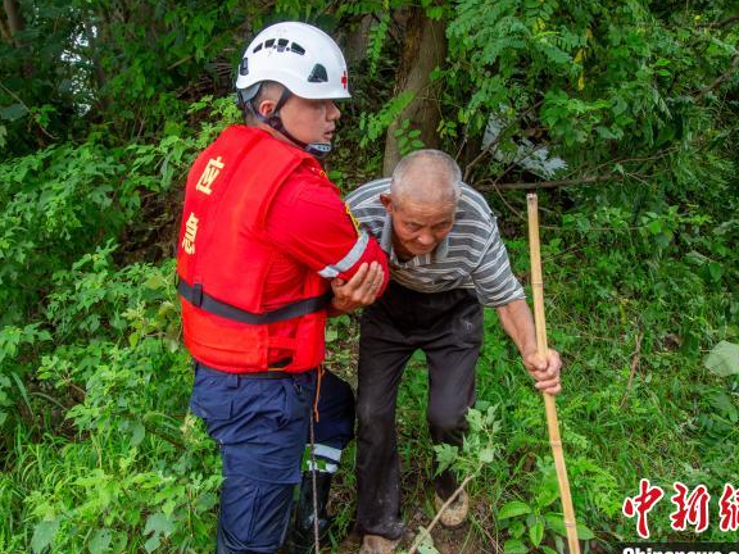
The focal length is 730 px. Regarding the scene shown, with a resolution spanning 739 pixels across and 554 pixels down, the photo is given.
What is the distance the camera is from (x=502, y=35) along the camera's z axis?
3242 mm

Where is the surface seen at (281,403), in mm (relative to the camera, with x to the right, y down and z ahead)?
(-313, 449, 2584)

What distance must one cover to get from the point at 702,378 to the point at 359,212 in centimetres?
303

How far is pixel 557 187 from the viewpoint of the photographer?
19.3ft

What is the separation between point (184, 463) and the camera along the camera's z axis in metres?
3.02

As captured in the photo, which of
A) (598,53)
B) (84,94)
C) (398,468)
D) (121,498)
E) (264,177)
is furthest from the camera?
(84,94)

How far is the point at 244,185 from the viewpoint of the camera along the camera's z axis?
238 cm

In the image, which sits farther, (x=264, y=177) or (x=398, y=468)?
(x=398, y=468)

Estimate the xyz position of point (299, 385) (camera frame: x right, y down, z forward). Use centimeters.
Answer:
(-26, 40, 267)

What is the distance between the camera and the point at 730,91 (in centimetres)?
617

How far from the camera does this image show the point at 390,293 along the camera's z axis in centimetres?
315

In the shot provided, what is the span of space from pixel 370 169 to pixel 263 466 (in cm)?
357

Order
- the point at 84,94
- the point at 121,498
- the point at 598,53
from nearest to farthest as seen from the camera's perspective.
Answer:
the point at 121,498
the point at 598,53
the point at 84,94

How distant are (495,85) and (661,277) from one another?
7.95ft

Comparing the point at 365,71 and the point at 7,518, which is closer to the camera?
the point at 7,518

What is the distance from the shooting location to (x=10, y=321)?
383 centimetres

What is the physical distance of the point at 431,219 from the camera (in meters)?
2.55

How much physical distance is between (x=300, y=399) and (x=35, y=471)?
1740 mm

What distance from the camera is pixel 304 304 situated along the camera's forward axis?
2.55 m

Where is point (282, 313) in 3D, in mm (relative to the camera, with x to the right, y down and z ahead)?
(-300, 126, 2517)

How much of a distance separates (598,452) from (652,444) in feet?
1.30

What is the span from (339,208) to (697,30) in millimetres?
3467

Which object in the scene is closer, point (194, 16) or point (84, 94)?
point (194, 16)
